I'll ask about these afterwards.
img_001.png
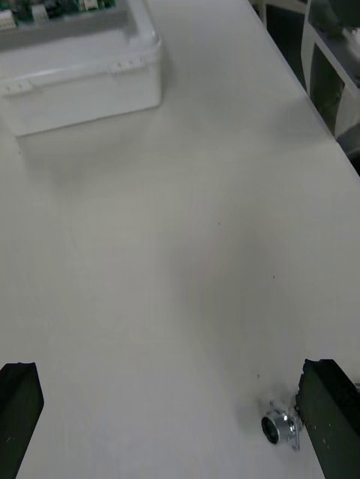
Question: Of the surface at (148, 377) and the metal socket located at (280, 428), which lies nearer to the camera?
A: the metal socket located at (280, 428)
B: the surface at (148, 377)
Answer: A

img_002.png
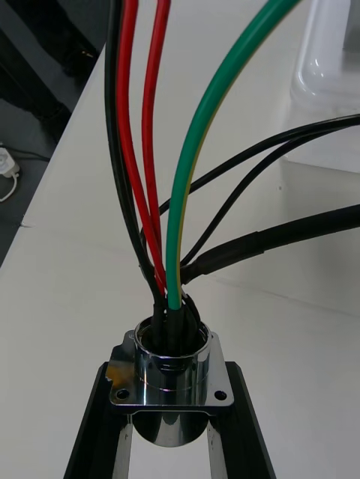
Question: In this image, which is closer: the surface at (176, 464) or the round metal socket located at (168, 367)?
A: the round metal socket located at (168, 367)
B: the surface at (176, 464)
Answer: A

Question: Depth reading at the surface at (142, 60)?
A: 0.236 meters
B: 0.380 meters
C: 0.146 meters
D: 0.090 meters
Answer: B

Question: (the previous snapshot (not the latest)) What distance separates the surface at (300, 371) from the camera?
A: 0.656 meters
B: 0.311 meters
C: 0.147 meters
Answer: B

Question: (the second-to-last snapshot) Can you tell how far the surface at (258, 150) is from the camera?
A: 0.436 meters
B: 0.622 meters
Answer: A

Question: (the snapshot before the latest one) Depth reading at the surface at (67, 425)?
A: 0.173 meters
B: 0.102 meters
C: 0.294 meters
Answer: C

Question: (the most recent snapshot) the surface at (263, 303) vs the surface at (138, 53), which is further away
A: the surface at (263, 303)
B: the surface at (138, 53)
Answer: B

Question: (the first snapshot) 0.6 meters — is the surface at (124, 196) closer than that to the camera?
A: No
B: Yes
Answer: B

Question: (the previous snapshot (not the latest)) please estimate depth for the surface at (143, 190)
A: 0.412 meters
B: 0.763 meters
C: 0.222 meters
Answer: A

